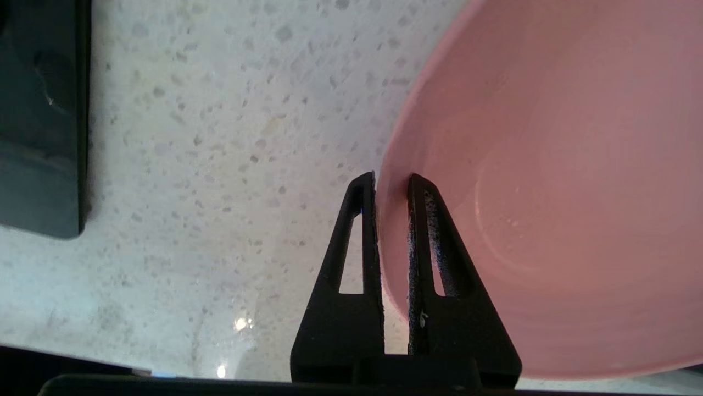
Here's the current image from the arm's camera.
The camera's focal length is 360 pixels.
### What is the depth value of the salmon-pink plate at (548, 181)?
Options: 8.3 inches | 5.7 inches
5.7 inches

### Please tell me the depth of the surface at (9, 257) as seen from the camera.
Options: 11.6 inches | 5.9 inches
5.9 inches

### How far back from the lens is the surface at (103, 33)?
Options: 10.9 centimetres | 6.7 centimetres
10.9 centimetres

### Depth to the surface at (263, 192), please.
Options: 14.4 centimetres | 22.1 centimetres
14.4 centimetres

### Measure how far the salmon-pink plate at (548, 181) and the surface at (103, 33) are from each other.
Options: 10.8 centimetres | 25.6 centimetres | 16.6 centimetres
16.6 centimetres

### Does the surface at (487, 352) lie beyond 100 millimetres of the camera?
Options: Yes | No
No

